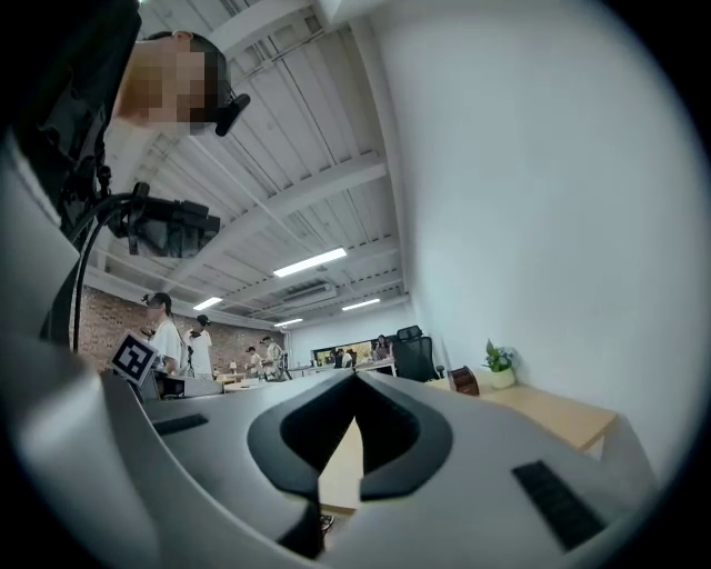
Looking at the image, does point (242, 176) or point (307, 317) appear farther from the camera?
point (307, 317)

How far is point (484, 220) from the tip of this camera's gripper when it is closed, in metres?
0.791

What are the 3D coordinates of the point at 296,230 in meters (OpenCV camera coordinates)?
(-0.915, -0.821, 2.463)

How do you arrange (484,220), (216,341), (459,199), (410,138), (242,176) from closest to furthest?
(484,220)
(459,199)
(410,138)
(242,176)
(216,341)

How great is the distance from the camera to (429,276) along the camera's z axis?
74.09 inches

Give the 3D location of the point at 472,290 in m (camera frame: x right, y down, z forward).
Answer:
(0.707, 0.043, 0.888)

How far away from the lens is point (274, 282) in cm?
347.6

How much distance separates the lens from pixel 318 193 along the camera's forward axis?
164.7 centimetres

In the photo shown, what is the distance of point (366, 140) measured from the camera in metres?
1.446

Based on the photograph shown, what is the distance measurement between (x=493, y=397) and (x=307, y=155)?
232.9 cm

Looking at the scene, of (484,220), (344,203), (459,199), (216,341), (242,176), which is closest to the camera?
(484,220)

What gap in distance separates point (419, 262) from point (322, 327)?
139.28 inches

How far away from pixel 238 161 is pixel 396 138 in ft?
5.215

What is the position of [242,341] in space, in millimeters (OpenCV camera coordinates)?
(-3306, 1719, 4265)

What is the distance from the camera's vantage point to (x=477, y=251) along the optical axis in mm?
724

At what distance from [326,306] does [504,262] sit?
450.5cm

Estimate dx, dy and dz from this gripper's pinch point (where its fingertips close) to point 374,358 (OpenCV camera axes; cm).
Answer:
(38.0, 135.4, 287.2)

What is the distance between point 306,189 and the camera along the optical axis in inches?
64.43

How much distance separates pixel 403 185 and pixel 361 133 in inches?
27.48

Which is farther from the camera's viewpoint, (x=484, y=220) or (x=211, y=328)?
(x=211, y=328)

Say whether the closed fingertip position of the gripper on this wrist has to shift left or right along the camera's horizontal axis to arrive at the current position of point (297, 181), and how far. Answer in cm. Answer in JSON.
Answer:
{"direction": "left", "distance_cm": 67.1}

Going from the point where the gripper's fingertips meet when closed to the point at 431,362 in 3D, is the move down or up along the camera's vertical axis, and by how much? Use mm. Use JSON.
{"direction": "down", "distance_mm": 854}

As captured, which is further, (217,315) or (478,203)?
(217,315)

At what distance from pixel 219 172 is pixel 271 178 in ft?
1.983

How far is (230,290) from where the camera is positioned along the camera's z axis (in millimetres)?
3625

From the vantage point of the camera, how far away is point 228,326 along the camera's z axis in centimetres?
410.7

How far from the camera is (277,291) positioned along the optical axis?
4100 millimetres
